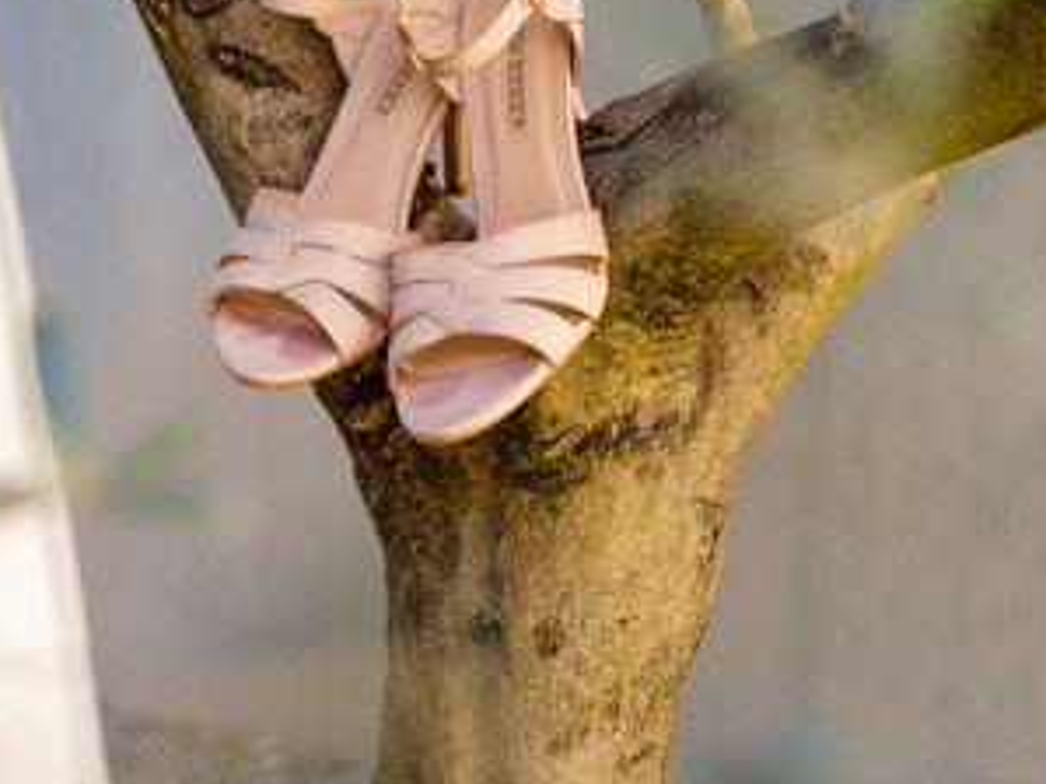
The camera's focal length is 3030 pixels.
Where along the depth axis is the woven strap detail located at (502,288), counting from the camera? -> 119 cm
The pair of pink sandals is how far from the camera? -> 129 cm
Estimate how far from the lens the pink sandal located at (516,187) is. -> 125 cm
